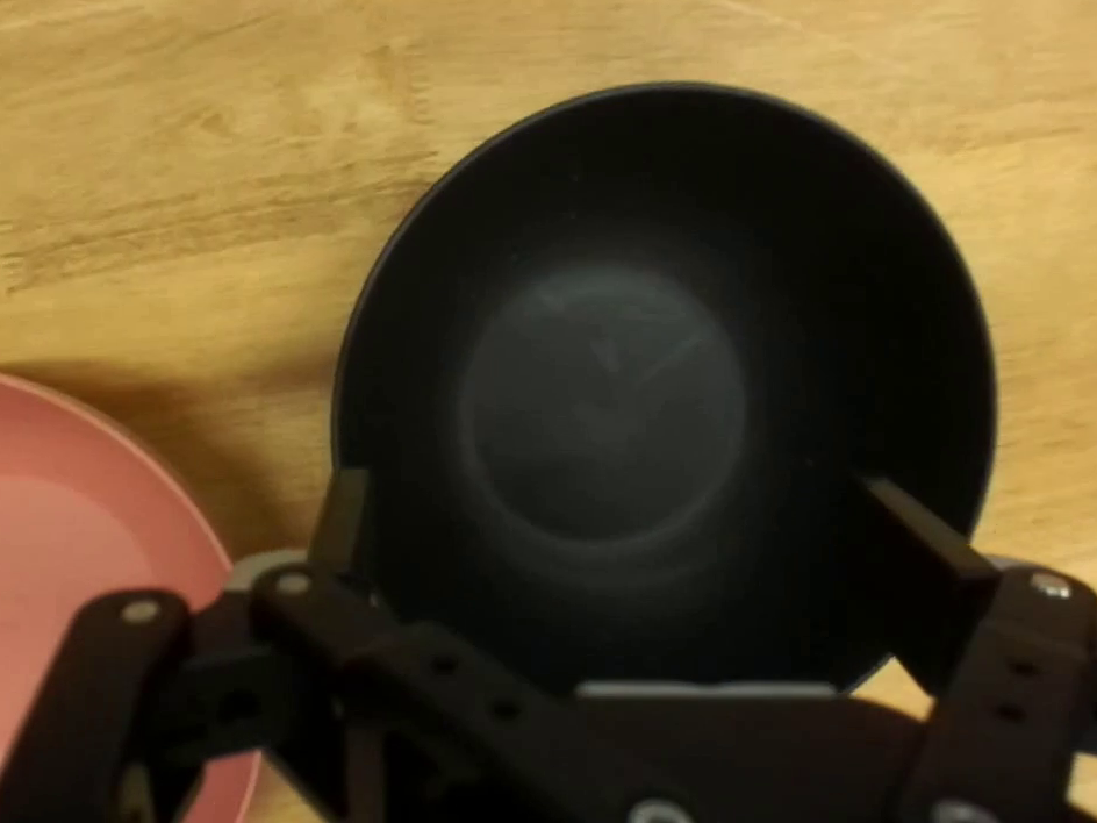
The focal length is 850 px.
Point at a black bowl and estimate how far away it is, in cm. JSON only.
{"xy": [667, 338], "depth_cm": 26.9}
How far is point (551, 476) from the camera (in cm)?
27.1
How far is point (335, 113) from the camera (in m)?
0.26
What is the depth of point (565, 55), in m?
0.26
